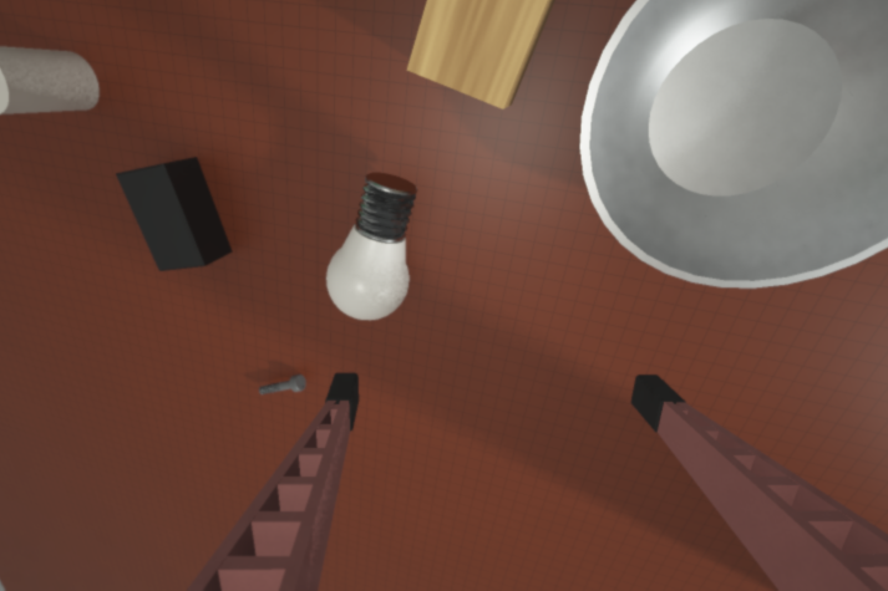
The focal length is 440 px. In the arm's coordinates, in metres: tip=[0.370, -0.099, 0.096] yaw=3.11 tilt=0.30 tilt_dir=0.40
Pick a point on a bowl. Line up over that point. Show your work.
Bowl: at (770, 131)
Going straight down, the gripper lands at: (513, 288)
Gap right in the picture ≈ 0.091 m
Gap up in the picture ≈ 0.084 m
Picture right, in the arm's axes = (cos(yaw), sin(yaw)) = (cos(3.11), sin(3.11)) = (-1.000, 0.032)
Picture up, in the arm's axes = (-sin(yaw), cos(yaw)) = (-0.032, -1.000)
Move = gap right × picture right + gap up × picture up = 0.091 × (-1.000, 0.032) + 0.084 × (-0.032, -1.000) = (-0.094, -0.081) m
Target = tip + move = (0.370, -0.099) + (-0.094, -0.081) = (0.276, -0.180) m
Distance to move = √((-0.094)² + (-0.081)²) = 0.124 m
Lined up before moving (within 0.02 m)? 0.124 ≥ 0.02, so no
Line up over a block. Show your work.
Block: at (480, 41)
Going straight down, the gripper lands at: (513, 288)
Gap right in the picture ≈ -0.021 m
Gap up in the picture ≈ 0.112 m
Picture right, in the arm's axes = (cos(yaw), sin(yaw)) = (cos(3.11), sin(3.11)) = (-1.000, 0.032)
Picture up, in the arm's axes = (-sin(yaw), cos(yaw)) = (-0.032, -1.000)
Move = gap right × picture right + gap up × picture up = -0.021 × (-1.000, 0.032) + 0.112 × (-0.032, -1.000) = (0.017, -0.113) m
Target = tip + move = (0.370, -0.099) + (0.017, -0.113) = (0.387, -0.212) m
Distance to move = √(0.017² + (-0.113)²) = 0.114 m
Lined up before moving (within 0.02 m)? 0.114 ≥ 0.02, so no
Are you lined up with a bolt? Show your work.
Bolt: at (285, 385)
Going straight down, the gripper lands at: (513, 288)
Gap right in the picture ≈ -0.143 m
Gap up in the picture ≈ -0.089 m
Picture right, in the arm's axes = (cos(yaw), sin(yaw)) = (cos(3.11), sin(3.11)) = (-1.000, 0.032)
Picture up, in the arm's axes = (-sin(yaw), cos(yaw)) = (-0.032, -1.000)
Move = gap right × picture right + gap up × picture up = -0.143 × (-1.000, 0.032) + (-0.089) × (-0.032, -1.000) = (0.146, 0.084) m
Target = tip + move = (0.370, -0.099) + (0.146, 0.084) = (0.516, -0.015) m
Distance to move = √(0.146² + 0.084²) = 0.168 m
Lined up (within 0.02 m)? 0.168 ≥ 0.02, so no
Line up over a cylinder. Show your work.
Cylinder: at (25, 80)
Going straight down, the gripper lands at: (513, 288)
Gap right in the picture ≈ -0.242 m
Gap up in the picture ≈ 0.096 m
Picture right, in the arm's axes = (cos(yaw), sin(yaw)) = (cos(3.11), sin(3.11)) = (-1.000, 0.032)
Picture up, in the arm's axes = (-sin(yaw), cos(yaw)) = (-0.032, -1.000)
Move = gap right × picture right + gap up × picture up = -0.242 × (-1.000, 0.032) + 0.096 × (-0.032, -1.000) = (0.239, -0.104) m
Target = tip + move = (0.370, -0.099) + (0.239, -0.104) = (0.609, -0.203) m
Distance to move = √(0.239² + (-0.104)²) = 0.261 m
Lined up before moving (within 0.02 m)? 0.261 ≥ 0.02, so no
